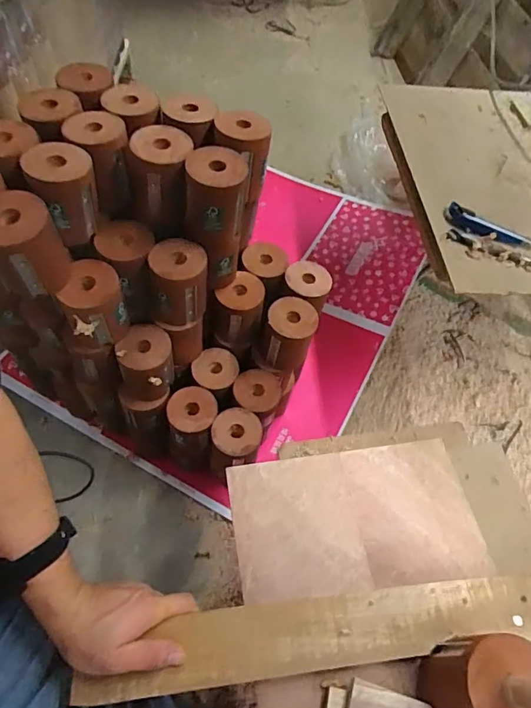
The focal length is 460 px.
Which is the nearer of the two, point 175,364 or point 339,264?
point 175,364

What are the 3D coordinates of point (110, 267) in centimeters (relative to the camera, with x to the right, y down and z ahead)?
(-20.3, -11.3, 60.0)

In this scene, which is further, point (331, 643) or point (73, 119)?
point (73, 119)

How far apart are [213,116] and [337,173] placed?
0.80 meters

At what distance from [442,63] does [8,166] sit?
1550 millimetres

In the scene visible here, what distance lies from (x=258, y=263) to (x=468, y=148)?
1.632ft

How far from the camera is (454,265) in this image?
742 mm

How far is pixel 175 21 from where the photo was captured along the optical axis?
1.72 meters

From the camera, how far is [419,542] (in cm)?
51.3

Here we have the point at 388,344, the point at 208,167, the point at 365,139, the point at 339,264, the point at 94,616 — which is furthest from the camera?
the point at 365,139

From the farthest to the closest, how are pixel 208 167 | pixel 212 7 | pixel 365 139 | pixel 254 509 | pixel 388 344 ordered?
1. pixel 212 7
2. pixel 365 139
3. pixel 388 344
4. pixel 208 167
5. pixel 254 509

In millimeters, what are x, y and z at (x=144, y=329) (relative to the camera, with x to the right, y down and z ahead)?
(-178, -36, 673)

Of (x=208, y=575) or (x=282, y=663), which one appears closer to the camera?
(x=282, y=663)

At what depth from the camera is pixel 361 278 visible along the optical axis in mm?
1138

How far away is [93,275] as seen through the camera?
593 millimetres

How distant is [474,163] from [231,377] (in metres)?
0.61

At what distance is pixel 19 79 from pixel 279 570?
845 mm

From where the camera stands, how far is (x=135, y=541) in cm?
78.8

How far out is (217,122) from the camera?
2.076 ft

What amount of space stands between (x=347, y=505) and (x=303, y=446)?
3.40 inches

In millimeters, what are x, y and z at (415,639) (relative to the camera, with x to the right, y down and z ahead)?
(145, 277, 445)

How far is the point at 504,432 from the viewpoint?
96.1cm

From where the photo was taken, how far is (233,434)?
0.71m
